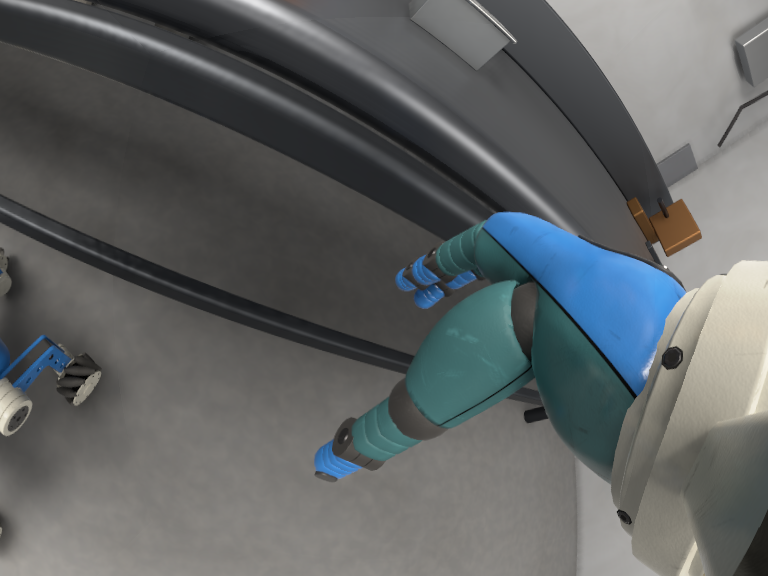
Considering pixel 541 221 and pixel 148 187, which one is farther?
pixel 148 187

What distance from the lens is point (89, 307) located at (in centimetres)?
65.5

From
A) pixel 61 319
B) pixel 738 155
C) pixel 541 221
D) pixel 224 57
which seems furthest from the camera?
pixel 738 155

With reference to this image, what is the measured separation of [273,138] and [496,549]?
155.9 cm

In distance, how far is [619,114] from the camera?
33.70 inches

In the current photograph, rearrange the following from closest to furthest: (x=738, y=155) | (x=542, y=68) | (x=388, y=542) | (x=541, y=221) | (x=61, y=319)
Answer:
(x=541, y=221), (x=61, y=319), (x=542, y=68), (x=388, y=542), (x=738, y=155)

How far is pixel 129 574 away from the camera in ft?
1.438

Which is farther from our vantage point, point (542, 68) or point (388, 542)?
point (388, 542)

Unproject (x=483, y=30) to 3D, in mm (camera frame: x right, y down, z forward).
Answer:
(108, -280, 291)

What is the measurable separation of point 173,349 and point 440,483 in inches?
38.16

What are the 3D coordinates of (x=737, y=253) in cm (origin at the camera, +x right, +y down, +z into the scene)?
(196.7, -19.2, 118.9)

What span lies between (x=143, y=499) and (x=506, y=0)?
1.514 metres

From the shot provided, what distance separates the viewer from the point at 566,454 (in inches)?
64.77

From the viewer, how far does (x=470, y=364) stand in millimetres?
84

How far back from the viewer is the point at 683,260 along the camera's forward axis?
1497 millimetres

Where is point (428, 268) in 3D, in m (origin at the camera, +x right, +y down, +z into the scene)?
(0.022, -0.010, 0.173)

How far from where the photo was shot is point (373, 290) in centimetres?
127.8

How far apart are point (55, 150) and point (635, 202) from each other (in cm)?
203.1

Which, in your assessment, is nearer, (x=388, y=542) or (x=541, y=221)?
(x=541, y=221)

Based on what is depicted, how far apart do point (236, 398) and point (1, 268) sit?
0.728 metres

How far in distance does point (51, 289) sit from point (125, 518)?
0.594 metres

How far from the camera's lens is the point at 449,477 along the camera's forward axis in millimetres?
1115

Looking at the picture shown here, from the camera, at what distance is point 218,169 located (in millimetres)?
1069
